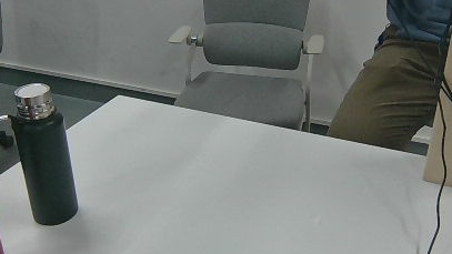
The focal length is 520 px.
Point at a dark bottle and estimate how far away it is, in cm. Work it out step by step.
Pixel: (38, 123)
Opposite edges: (20, 159), (66, 148)
Span in pixels = √((66 − 20)² + (159 − 148)²) = 47 px
True span ≈ 6.8 cm
Depth = focal length × true span / span in pixels = 520 × 6.8 / 47 = 75.2 cm
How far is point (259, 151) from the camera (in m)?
1.050
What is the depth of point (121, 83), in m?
2.824
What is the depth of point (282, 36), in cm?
212.5
